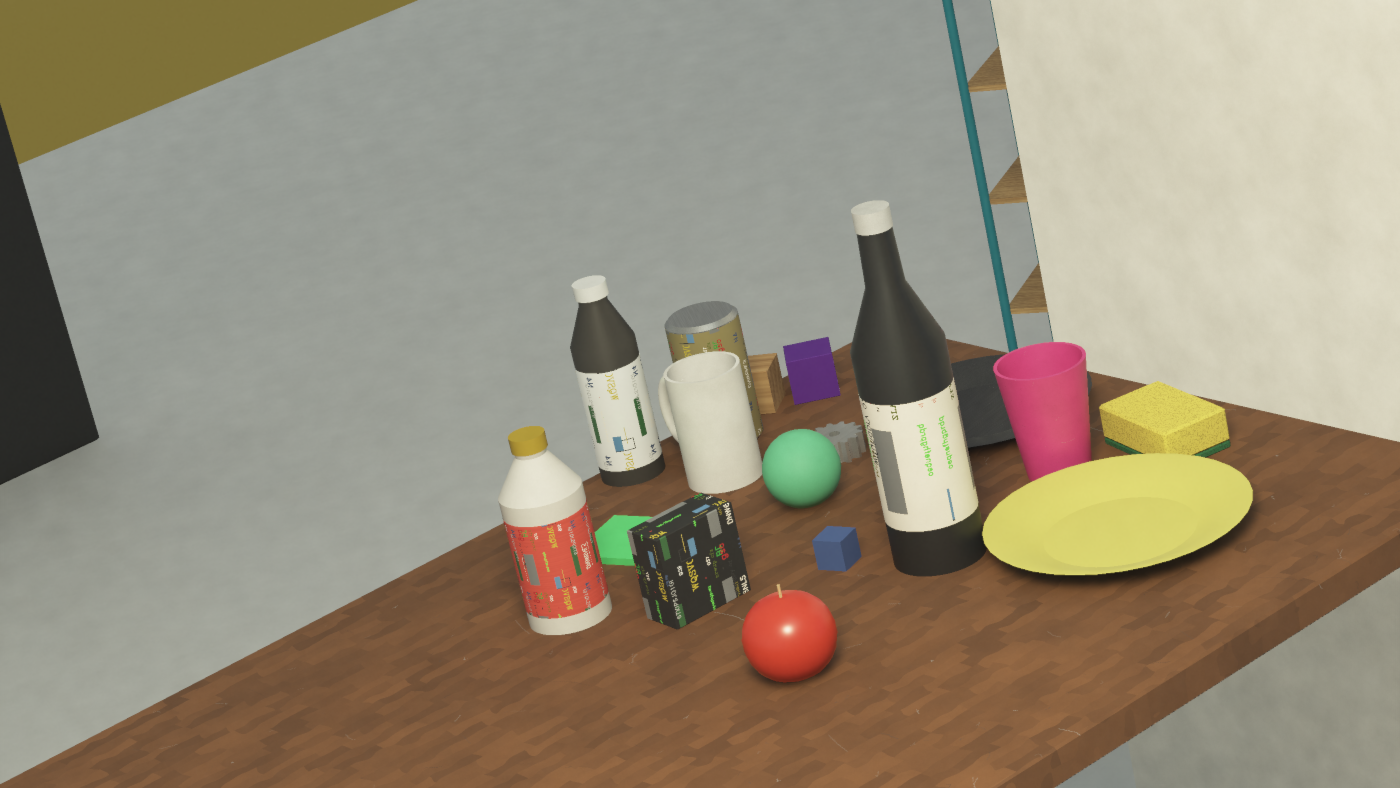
The cube at (x=811, y=370) lies at roughly 10.4 feet from the camera.
As far as I can tell, the spot at (x=1138, y=444) is 9.6 feet from the camera.
Measured from the camera, the bottle at (x=911, y=413) is 9.0 feet away.
Along the camera's viewing axis, the plate at (x=1117, y=514) is 9.3 feet out.
As the crow flies, the cube at (x=811, y=370) to the plate at (x=1117, y=514) is 1.4 feet.
The spot at (x=431, y=509) sits 17.2 feet from the camera.
The distance from the camera to the spot at (x=815, y=380) is 10.5 feet.
